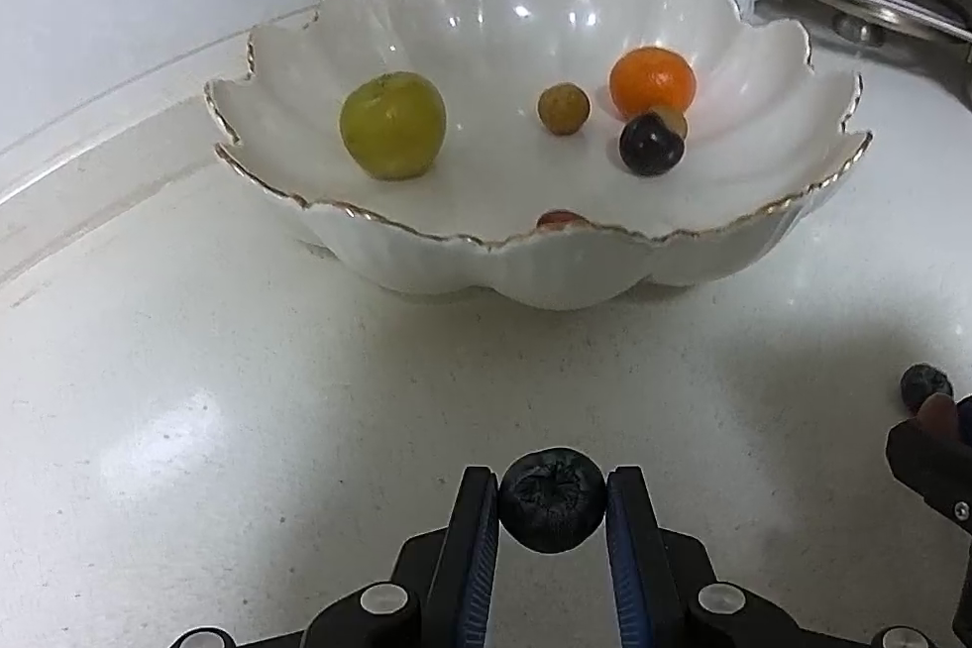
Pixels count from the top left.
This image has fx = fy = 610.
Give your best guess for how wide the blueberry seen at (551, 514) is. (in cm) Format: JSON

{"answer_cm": 2.1}

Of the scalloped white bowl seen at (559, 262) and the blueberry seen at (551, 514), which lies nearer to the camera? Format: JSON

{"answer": "blueberry"}

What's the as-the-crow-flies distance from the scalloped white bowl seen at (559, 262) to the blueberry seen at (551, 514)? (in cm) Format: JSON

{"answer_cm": 7.4}

